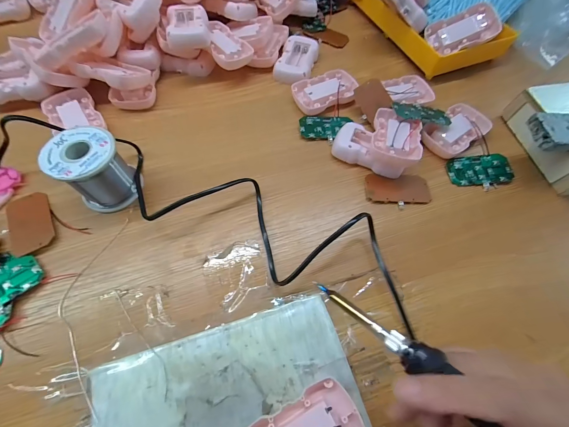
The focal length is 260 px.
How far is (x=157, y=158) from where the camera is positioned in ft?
1.05

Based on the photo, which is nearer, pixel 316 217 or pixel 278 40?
pixel 316 217

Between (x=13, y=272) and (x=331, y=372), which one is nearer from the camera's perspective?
(x=331, y=372)

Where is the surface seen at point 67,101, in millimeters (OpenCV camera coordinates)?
(-278, -144, 339)

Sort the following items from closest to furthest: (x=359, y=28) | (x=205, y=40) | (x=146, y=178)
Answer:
(x=146, y=178) < (x=205, y=40) < (x=359, y=28)

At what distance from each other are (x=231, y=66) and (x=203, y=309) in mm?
312

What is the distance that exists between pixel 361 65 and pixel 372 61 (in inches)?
0.89

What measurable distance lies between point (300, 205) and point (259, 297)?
0.360 feet

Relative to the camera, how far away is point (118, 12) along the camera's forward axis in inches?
12.84

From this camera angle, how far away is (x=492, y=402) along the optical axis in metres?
0.12

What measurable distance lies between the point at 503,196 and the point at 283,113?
28.9 centimetres

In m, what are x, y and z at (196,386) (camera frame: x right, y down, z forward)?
(-0.070, 0.138, 0.211)

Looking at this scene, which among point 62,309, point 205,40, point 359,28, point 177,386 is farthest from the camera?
point 359,28

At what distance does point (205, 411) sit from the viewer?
0.20 m

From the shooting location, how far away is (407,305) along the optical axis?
250mm

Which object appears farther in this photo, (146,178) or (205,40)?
(205,40)

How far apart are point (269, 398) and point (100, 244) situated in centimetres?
21.5

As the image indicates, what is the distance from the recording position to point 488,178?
0.31 m

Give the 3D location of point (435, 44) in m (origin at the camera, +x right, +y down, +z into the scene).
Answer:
(0.221, -0.248, 0.388)

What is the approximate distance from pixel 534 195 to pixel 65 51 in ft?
1.88

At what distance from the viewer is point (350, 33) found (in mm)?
448

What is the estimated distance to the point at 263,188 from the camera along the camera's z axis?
31.1cm

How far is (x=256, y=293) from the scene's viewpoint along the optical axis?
250 mm
